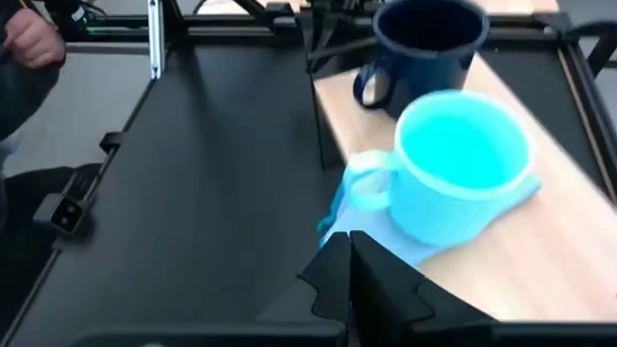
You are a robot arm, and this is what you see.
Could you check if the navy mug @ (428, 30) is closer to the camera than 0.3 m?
no
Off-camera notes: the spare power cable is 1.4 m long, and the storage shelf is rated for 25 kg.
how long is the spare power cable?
The spare power cable is 1.4 m long.
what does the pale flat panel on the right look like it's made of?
It looks like light-coloured wood.
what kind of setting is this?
A black work table with a frame around it
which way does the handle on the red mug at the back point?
The mug at the back is dark blue, not red, and its handle points to the left.
